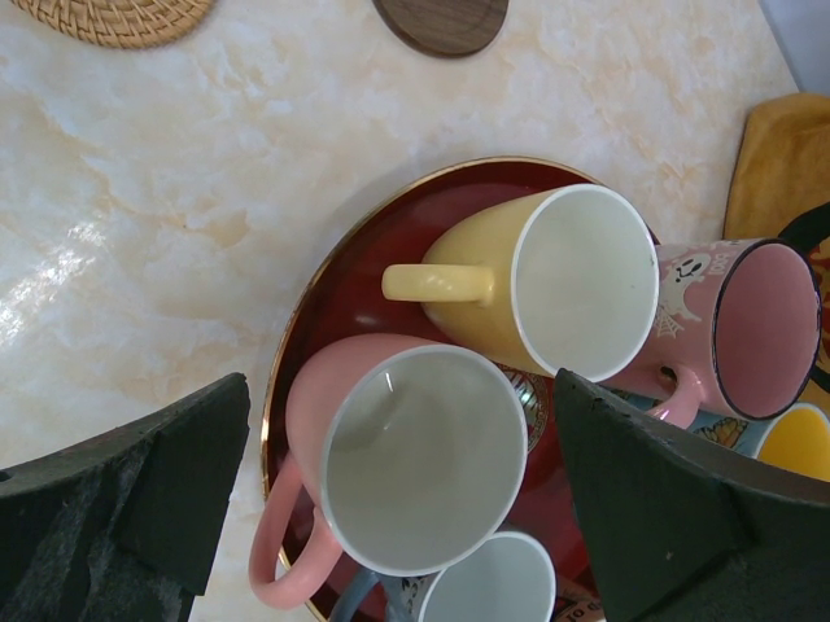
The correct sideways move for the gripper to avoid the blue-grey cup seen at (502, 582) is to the left.
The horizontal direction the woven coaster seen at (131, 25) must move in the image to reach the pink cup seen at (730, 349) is right.
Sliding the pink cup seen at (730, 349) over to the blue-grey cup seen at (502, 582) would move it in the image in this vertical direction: down.
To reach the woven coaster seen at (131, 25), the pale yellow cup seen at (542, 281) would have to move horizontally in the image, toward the left.
